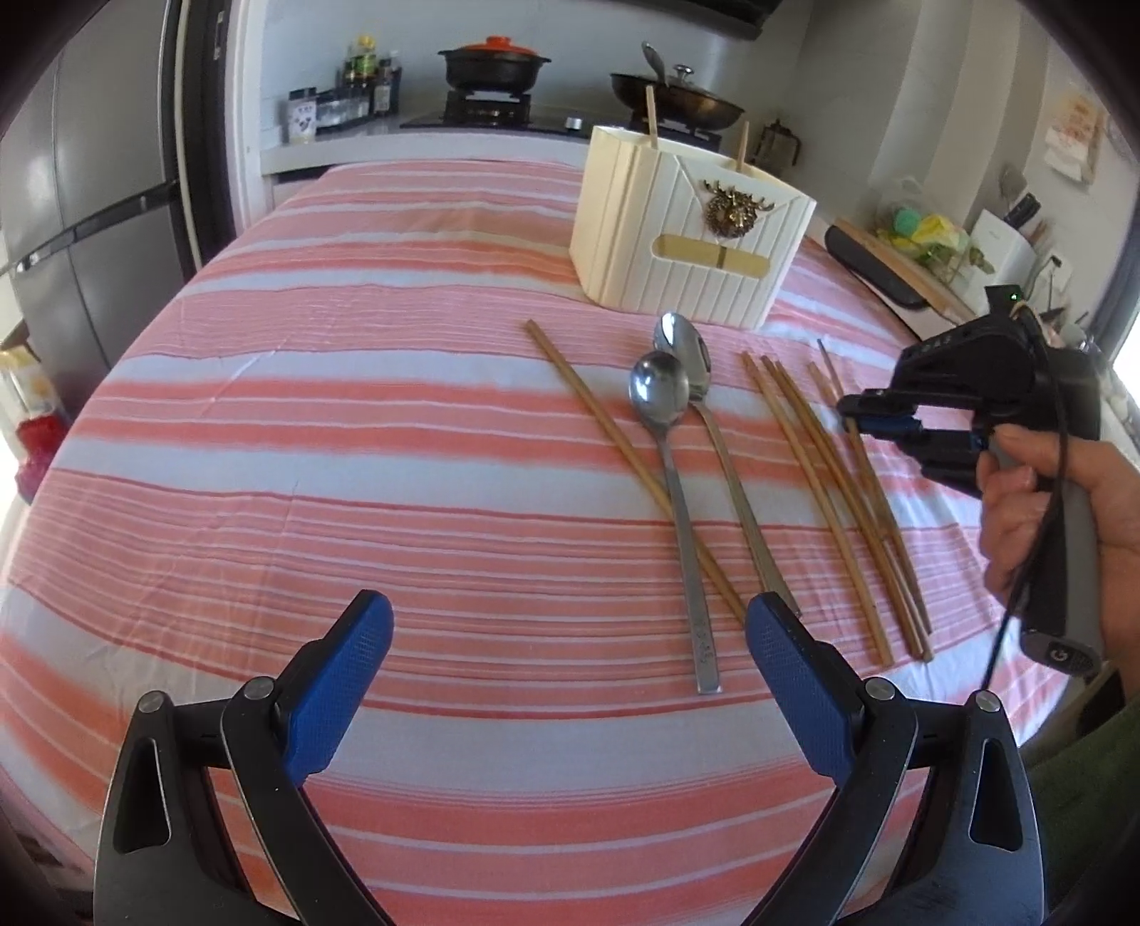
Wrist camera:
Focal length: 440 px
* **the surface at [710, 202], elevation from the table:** 10 cm.
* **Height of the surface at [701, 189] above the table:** 10 cm.
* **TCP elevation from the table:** 3 cm.
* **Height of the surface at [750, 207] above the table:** 10 cm.
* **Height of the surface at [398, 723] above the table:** 0 cm.
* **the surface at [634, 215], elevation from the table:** 7 cm.
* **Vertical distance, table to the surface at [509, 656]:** 0 cm.
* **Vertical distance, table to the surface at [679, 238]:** 6 cm.
